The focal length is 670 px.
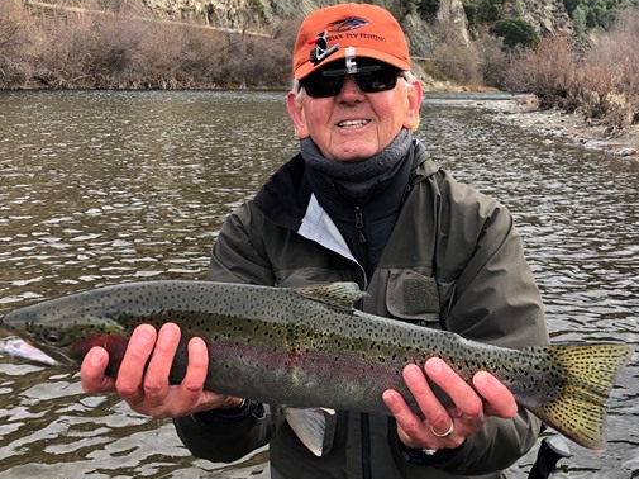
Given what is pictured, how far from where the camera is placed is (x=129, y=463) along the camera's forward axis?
5500mm

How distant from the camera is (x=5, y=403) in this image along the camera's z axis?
618cm

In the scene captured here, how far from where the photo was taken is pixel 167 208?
13.7m

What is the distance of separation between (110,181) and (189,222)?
4552 mm

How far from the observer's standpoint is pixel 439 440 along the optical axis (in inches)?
97.3

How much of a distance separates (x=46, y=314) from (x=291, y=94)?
1.52 m

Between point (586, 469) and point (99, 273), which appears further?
point (99, 273)

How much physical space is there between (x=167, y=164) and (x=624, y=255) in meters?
12.5

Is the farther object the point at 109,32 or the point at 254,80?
the point at 254,80

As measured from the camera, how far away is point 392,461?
2.75 metres

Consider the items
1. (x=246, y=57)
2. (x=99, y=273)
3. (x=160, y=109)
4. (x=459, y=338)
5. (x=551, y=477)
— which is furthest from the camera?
(x=246, y=57)

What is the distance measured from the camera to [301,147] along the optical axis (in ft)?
10.2

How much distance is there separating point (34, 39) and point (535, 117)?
33.2m

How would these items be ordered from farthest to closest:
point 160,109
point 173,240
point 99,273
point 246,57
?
point 246,57 > point 160,109 > point 173,240 > point 99,273

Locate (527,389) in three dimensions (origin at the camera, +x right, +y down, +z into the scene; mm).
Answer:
(777, 561, 2541)

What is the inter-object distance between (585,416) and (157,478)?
3824mm

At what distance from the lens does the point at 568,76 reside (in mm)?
38788

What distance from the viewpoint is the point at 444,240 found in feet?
9.53

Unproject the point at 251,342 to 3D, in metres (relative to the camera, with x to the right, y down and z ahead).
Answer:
(-0.26, 0.39, 2.57)

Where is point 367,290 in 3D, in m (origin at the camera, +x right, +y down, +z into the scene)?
(0.21, 0.22, 2.90)

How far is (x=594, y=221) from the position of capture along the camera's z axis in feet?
44.4

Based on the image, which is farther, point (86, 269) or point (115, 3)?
point (115, 3)

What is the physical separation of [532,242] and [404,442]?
990 cm
